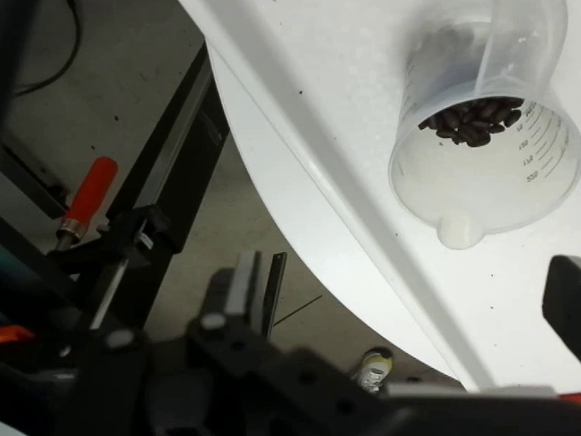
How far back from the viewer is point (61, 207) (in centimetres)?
144.3

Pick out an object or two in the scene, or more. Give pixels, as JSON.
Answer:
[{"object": "clear measuring jug", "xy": [487, 179]}]

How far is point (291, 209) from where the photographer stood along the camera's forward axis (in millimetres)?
382

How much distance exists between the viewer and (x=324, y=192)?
0.34 metres

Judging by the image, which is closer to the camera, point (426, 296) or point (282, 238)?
point (426, 296)

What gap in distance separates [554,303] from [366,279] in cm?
27.2

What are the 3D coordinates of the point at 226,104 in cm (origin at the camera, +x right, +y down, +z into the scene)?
(-4.1, -7.2, 32.8)

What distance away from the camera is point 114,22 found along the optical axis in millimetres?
1090

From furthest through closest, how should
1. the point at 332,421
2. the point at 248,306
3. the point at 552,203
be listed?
the point at 552,203 → the point at 248,306 → the point at 332,421

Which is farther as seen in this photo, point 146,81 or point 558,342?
point 146,81

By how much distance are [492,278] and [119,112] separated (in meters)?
1.06

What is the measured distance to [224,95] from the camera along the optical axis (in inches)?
12.71

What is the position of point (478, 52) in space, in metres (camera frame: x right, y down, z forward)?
(0.084, -0.074, 0.229)

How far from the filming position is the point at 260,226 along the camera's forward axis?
4.869ft

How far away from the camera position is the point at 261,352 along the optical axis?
103 millimetres

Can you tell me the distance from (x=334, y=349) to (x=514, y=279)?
1.47 m

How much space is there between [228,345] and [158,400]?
0.02 metres

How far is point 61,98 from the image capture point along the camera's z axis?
123.5 centimetres
